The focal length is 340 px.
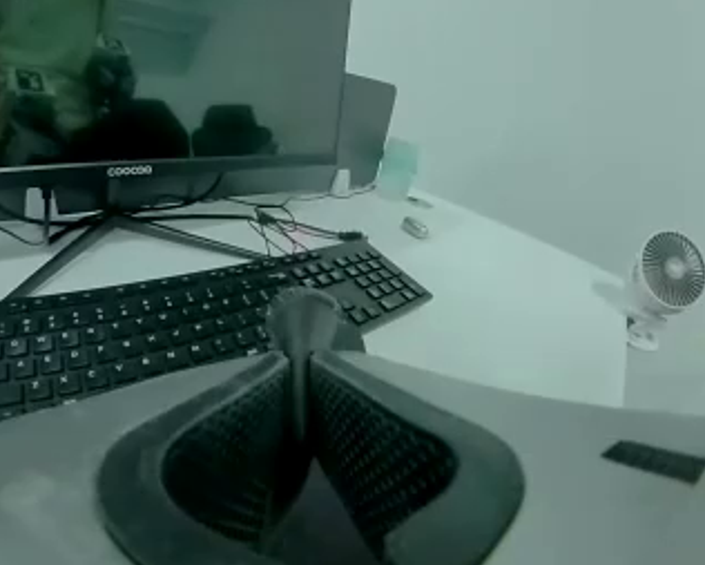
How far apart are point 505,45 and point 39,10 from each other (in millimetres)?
871

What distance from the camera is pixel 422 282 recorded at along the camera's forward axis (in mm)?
458

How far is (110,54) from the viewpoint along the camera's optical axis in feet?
0.635

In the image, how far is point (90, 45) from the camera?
0.579ft

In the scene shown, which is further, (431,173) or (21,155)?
(431,173)

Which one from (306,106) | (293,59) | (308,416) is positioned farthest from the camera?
(306,106)

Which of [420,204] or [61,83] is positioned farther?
[420,204]

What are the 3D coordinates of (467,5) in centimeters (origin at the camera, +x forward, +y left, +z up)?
(64.8, -32.1, 65.5)

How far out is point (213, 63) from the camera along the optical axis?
27.2cm

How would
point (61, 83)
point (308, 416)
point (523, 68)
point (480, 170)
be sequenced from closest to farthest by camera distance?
1. point (308, 416)
2. point (61, 83)
3. point (523, 68)
4. point (480, 170)

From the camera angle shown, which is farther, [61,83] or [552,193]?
[552,193]

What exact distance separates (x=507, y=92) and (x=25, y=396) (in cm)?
92.8

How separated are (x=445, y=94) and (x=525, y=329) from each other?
63.7 centimetres

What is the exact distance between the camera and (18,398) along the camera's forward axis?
5.94 inches

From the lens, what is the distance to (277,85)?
1.143 ft

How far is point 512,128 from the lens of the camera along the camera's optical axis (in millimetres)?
710

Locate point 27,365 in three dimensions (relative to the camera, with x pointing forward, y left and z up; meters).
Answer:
(0.168, 0.208, -0.071)

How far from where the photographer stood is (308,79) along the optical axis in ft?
1.246

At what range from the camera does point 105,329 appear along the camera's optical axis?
21.8 cm

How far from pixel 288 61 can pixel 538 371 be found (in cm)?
45.0

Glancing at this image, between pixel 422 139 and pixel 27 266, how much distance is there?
88.2 centimetres

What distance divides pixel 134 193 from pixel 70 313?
0.239 meters

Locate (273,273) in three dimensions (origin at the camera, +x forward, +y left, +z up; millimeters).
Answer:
(346, 81, 8)
